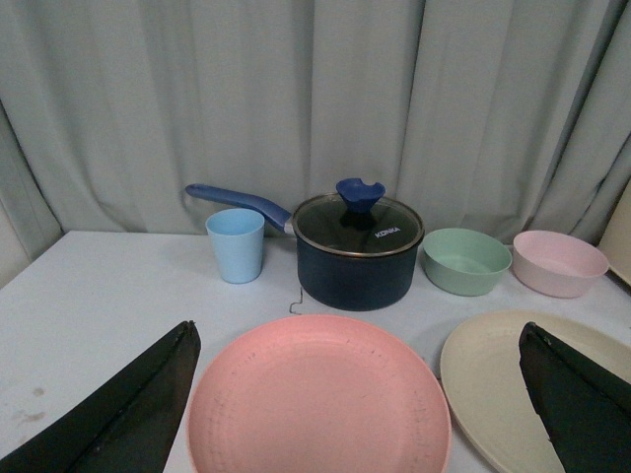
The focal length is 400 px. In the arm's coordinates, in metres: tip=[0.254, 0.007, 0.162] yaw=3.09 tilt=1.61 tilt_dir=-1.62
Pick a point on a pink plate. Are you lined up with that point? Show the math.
Pink plate: at (317, 404)
Spot straight below the gripper: below the image
Error right in the image ≈ 0.004 m
Error up in the image ≈ 0.179 m
Image right, in the arm's axes = (cos(yaw), sin(yaw)) = (cos(3.09), sin(3.09)) = (-0.999, 0.052)
Image up, in the arm's axes = (-sin(yaw), cos(yaw)) = (-0.052, -0.999)
Move = error right × image right + error up × image up = 0.004 × (-0.999, 0.052) + 0.179 × (-0.052, -0.999) = (-0.013, -0.179) m
Target = tip + move = (0.254, 0.007) + (-0.013, -0.179) = (0.241, -0.172) m
Length of the move = √((-0.013)² + (-0.179)²) = 0.179 m
Lined up (within 0.02 m)? 0.179 ≥ 0.02, so no
